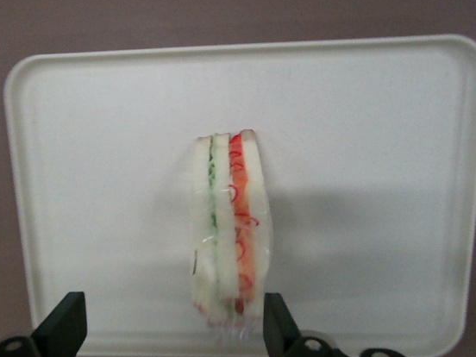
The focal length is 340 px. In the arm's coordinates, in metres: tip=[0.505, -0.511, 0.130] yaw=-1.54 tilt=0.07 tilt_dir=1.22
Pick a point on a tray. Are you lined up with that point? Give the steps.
Tray: pixel (361, 122)
Spot straight below the gripper: (186, 269)
Offset right in the image: about 0.132 m
Offset up in the image: about 0.092 m
Image right, in the arm's axes = (cos(yaw), sin(yaw)) = (cos(-1.54), sin(-1.54)) = (0.031, -1.000)
Image up, in the arm's axes = (-sin(yaw), cos(yaw)) = (1.000, 0.031)
Move = offset right * image right + offset up * image up = 0.132 * (0.031, -1.000) + 0.092 * (1.000, 0.031) = (0.096, -0.129) m
Target = tip + move = (0.505, -0.511) + (0.096, -0.129) = (0.601, -0.640) m
Length of the move = sqrt(0.096^2 + (-0.129)^2) = 0.161 m
Lined up (within 0.02 m)? 0.161 >= 0.02, so no
